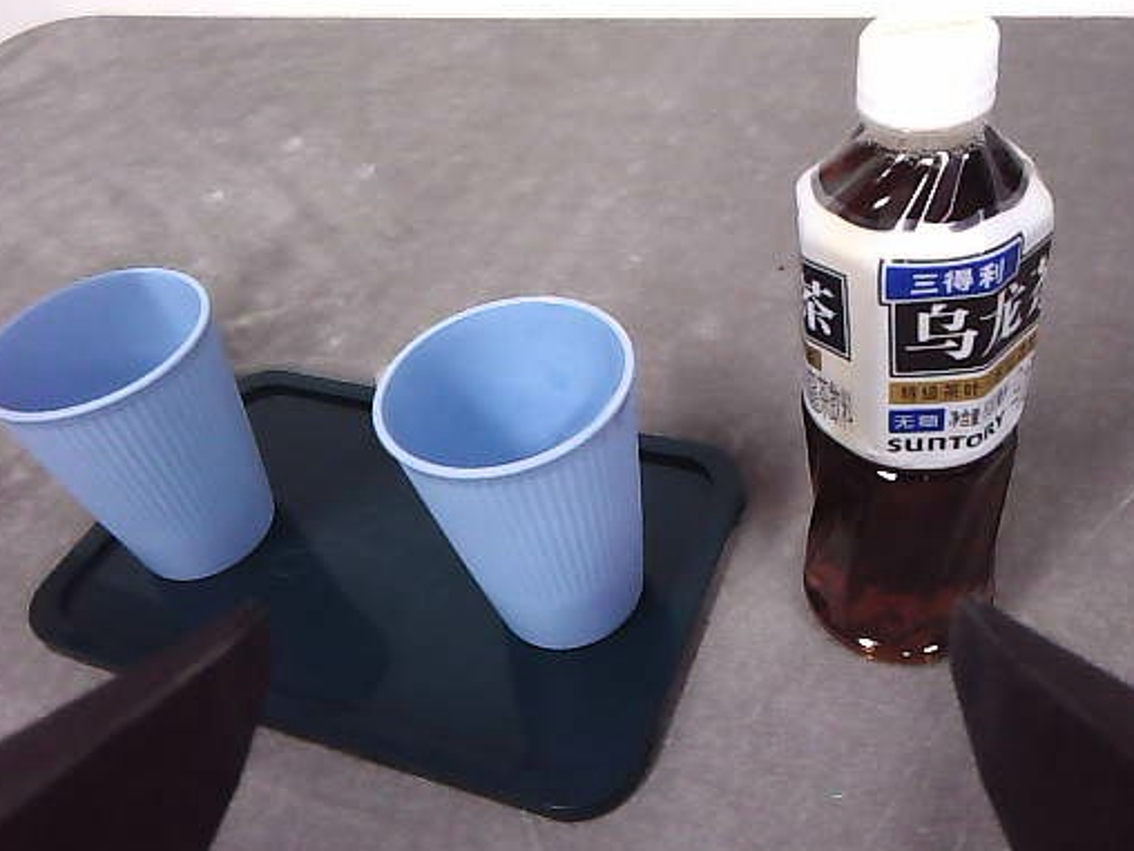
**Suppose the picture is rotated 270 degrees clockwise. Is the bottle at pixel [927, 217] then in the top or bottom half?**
Top.

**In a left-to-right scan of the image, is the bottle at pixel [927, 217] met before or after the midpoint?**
After.

